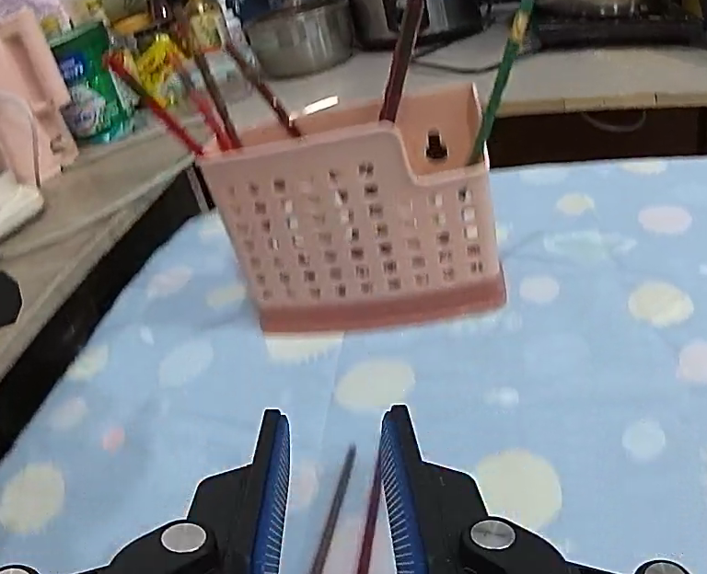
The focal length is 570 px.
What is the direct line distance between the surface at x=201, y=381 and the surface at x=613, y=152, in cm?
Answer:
~62.9 centimetres.
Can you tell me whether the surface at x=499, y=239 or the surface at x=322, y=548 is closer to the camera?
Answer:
The surface at x=322, y=548.
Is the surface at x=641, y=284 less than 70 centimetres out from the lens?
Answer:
Yep.
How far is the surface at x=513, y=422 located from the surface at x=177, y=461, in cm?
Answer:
~21.0 centimetres.
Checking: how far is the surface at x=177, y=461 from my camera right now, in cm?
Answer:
~34.4 centimetres.
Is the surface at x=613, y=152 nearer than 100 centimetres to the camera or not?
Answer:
Yep.
